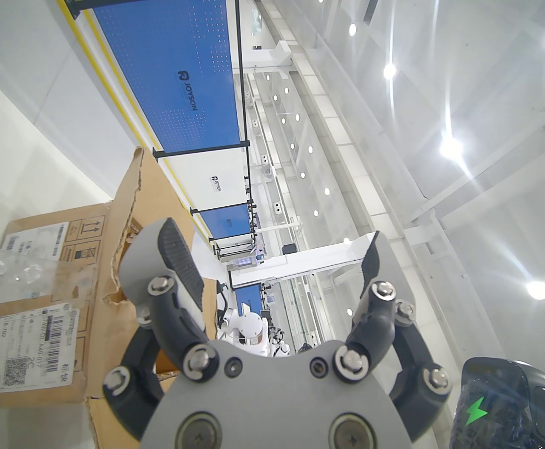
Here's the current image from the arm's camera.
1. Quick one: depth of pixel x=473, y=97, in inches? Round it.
123 inches
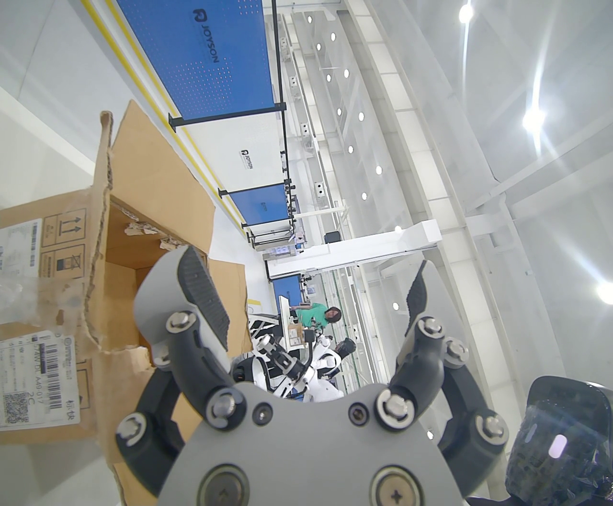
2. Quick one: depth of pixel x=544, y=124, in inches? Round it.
125 inches
